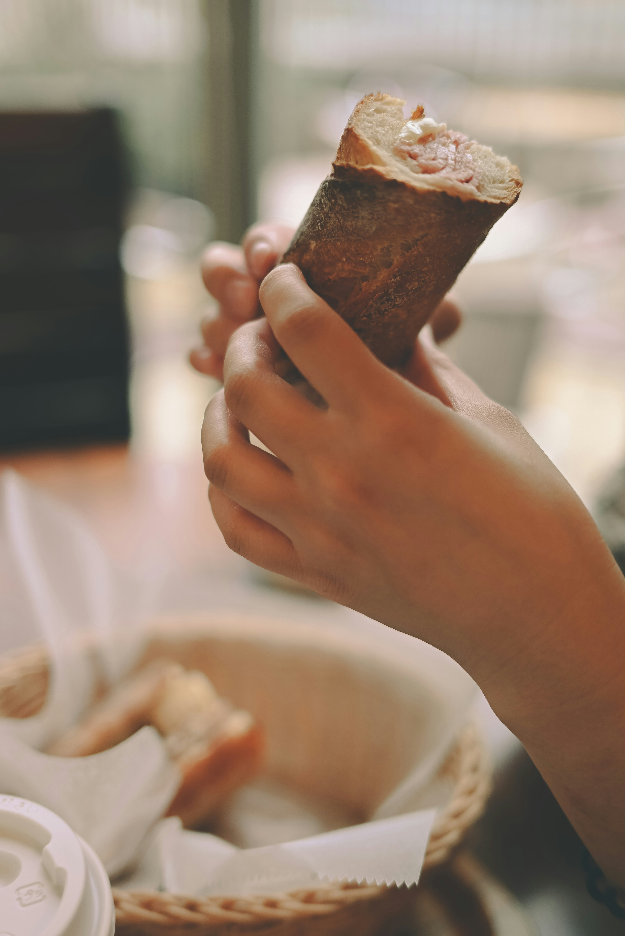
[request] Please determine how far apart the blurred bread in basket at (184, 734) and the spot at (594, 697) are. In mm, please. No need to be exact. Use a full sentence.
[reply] Measured in 3D, the distance from the blurred bread in basket at (184, 734) to the spot at (594, 697) is 225 millimeters.
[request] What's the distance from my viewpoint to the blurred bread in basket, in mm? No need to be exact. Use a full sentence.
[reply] The camera depth at the blurred bread in basket is 428 millimeters.
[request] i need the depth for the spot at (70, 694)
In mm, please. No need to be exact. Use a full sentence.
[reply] The camera's distance to the spot at (70, 694) comes out to 423 millimeters.
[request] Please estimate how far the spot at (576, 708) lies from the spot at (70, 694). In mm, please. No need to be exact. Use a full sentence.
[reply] The Euclidean distance from the spot at (576, 708) to the spot at (70, 694) measures 252 millimeters.
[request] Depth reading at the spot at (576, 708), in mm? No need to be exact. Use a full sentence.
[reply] The camera's distance to the spot at (576, 708) comes out to 271 millimeters.
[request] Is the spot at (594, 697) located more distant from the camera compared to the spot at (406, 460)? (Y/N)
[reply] Y
